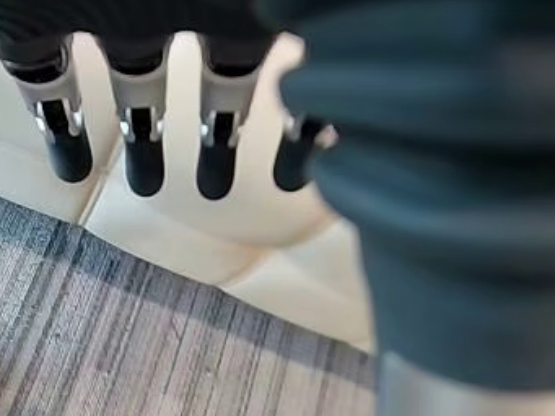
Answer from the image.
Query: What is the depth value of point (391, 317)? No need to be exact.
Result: ~6 centimeters
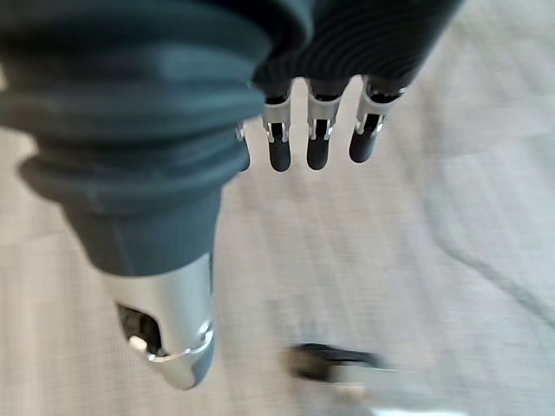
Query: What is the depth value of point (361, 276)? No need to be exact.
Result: ~56 centimeters
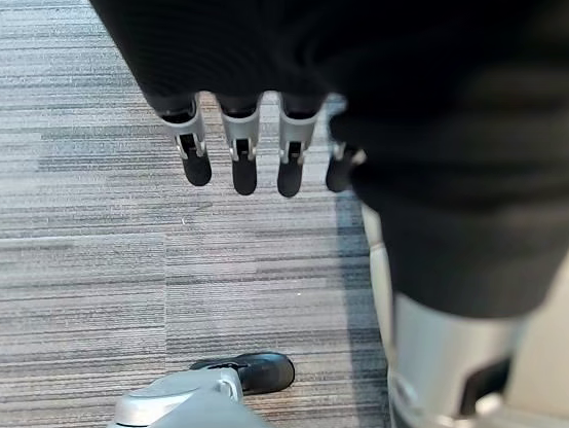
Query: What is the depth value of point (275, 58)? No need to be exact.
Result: ~7 centimeters
